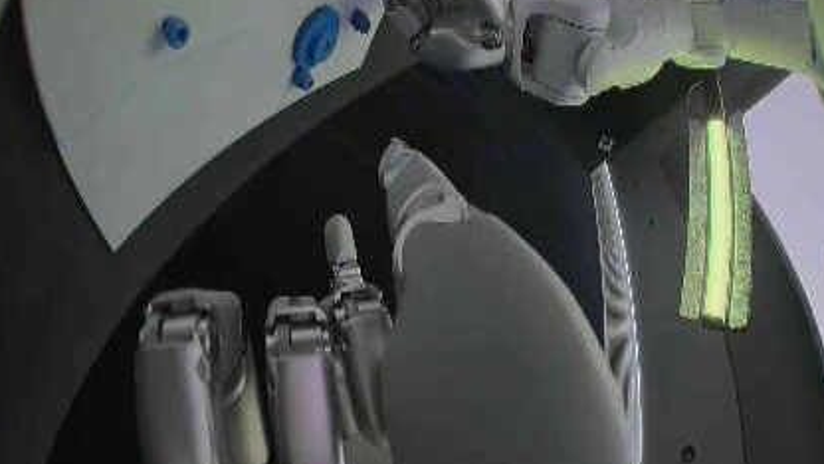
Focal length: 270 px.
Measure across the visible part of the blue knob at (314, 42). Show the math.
Actual span ≈ 7.4 cm
Endpoints: (295, 81), (331, 8)
Span in pixels = √((331 - 295)² + (81 - 8)²) = 81 px
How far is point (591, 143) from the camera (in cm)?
214.1
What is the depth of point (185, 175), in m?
0.18
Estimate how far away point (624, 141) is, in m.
2.07
